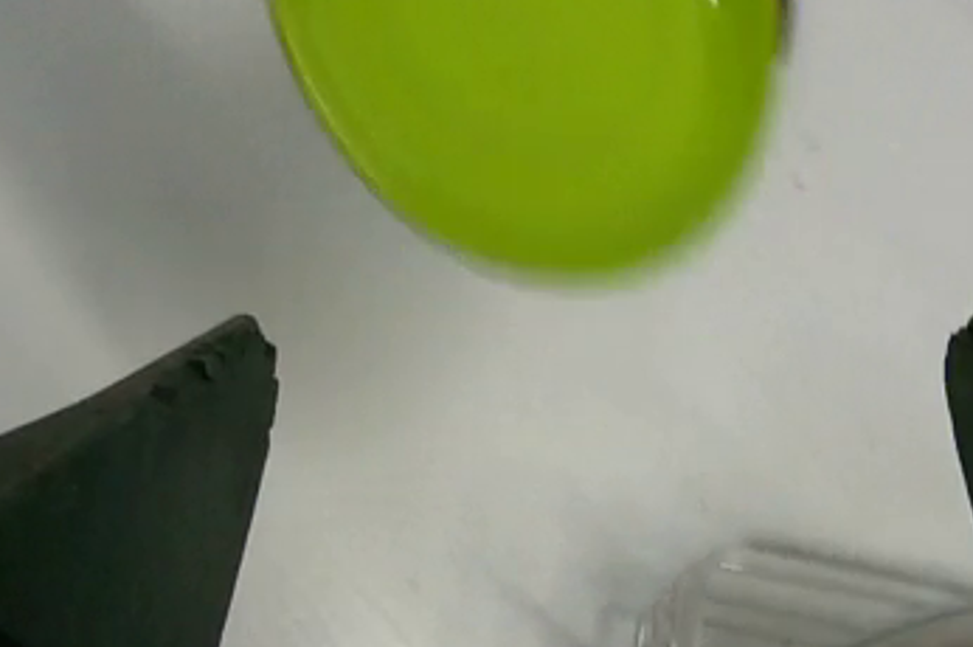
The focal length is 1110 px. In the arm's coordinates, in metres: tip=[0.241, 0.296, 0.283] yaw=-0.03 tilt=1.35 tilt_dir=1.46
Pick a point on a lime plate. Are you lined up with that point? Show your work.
Lime plate: pixel (530, 21)
Where the gripper would land if it went straight down: (320, 600)
Error right in the picture ≈ 0.012 m
Error up in the picture ≈ 0.114 m
Picture right, in the arm's axes = (cos(yaw), sin(yaw)) = (cos(-0.03), sin(-0.03)) = (1.000, -0.030)
Picture up, in the arm's axes = (-sin(yaw), cos(yaw)) = (0.030, 1.000)
Move = error right × picture right + error up × picture up = 0.012 × (1.000, -0.030) + 0.114 × (0.030, 1.000) = (0.015, 0.114) m
Target = tip + move = (0.241, 0.296) + (0.015, 0.114) = (0.256, 0.410) m
Distance to move = √(0.015² + 0.114²) = 0.115 m
Lined up (within 0.02 m)? 0.115 ≥ 0.02, so no
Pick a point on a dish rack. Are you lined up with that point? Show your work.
Dish rack: pixel (755, 611)
Where the gripper would land if it went straight down: (320, 600)
Error right in the picture ≈ 0.173 m
Error up in the picture ≈ 0.002 m
Picture right, in the arm's axes = (cos(yaw), sin(yaw)) = (cos(-0.03), sin(-0.03)) = (1.000, -0.030)
Picture up, in the arm's axes = (-sin(yaw), cos(yaw)) = (0.030, 1.000)
Move = error right × picture right + error up × picture up = 0.173 × (1.000, -0.030) + 0.002 × (0.030, 1.000) = (0.173, -0.003) m
Target = tip + move = (0.241, 0.296) + (0.173, -0.003) = (0.414, 0.293) m
Distance to move = √(0.173² + (-0.003)²) = 0.173 m
Lined up (within 0.02 m)? 0.173 ≥ 0.02, so no
